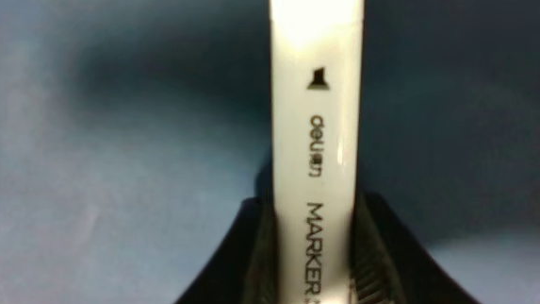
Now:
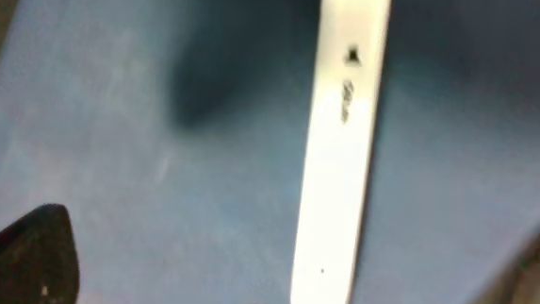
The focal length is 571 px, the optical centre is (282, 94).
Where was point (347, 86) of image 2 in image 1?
[319, 116]
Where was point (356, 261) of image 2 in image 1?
out of view
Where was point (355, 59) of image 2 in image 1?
[324, 85]
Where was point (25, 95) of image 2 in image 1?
out of view
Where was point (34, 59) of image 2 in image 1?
out of view
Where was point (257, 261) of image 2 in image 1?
out of view
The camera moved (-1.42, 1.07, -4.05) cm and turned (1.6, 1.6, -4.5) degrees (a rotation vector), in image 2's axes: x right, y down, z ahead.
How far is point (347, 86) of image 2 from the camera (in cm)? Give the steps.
In image 1: (319, 116)
Lens distortion: small
Without the rotation = (319, 116) rotated by (-1.6, -1.6, 4.5) degrees = (301, 134)
Shift in y = 134 − 86 = 48 px
Pixels from centre = 134 − 94 = 40 px
Depth = (focal length × move down − pixels from centre × move ahead) ÷ shift = (571 × 1.07 − 40 × (-4.05)) ÷ 48 = (610.97 − (-162)) ÷ 48 = 772.97 ÷ 48 = 16.1 cm
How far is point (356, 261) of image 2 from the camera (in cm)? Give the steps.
In image 1: out of view, so can't triangulate
Estimated depth ≈ 18.9 cm
